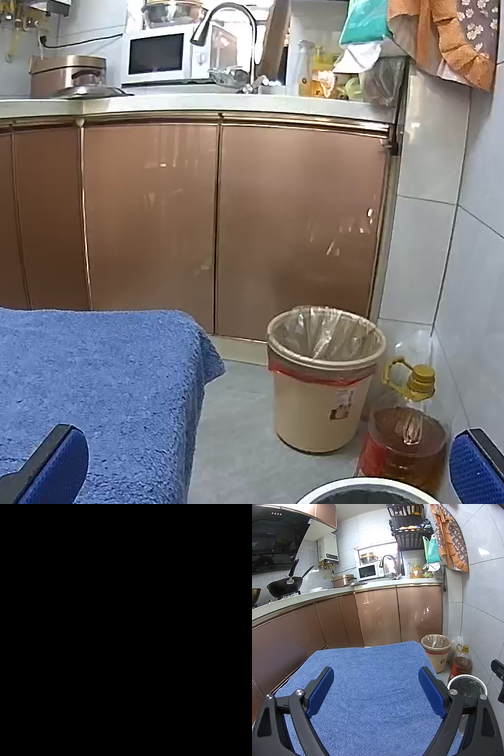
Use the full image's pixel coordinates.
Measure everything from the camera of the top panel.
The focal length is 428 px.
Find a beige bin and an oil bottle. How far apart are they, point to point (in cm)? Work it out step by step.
Beige bin: at (324, 381), depth: about 87.1 cm
Oil bottle: at (403, 444), depth: about 70.5 cm
Offset across the image: about 15.1 cm
Depth offset = 87.1 - 70.5 = 16.6 cm
Distance = sqrt(offset across the image^2 + depth offset^2) = sqrt(15.1^2 + 16.6^2) = 22.4 cm
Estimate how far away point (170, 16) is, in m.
1.46
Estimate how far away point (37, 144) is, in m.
0.96
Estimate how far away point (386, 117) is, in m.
0.97
